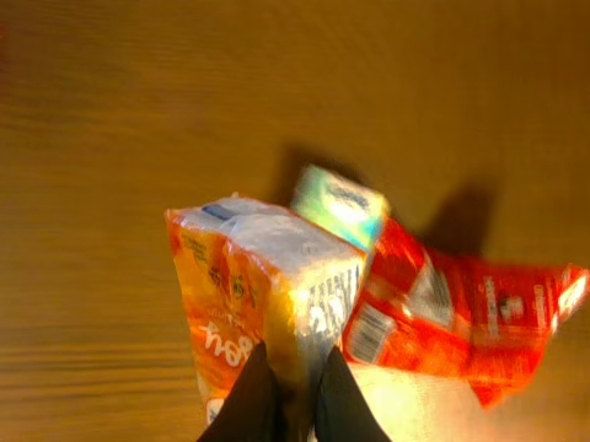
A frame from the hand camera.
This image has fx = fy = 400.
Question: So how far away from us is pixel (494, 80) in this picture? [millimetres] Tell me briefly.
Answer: Measured from the camera, pixel (494, 80) is 307mm away.

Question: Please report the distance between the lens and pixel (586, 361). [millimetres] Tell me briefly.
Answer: The z-distance from the camera to pixel (586, 361) is 362mm.

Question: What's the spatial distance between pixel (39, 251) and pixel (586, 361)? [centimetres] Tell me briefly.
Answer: The straight-line distance between pixel (39, 251) and pixel (586, 361) is 45.5cm.

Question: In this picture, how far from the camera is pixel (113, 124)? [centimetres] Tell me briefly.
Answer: In camera coordinates, pixel (113, 124) has a depth of 24.9cm.

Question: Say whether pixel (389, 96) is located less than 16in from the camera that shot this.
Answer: Yep.

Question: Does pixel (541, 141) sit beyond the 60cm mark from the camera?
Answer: Nope.

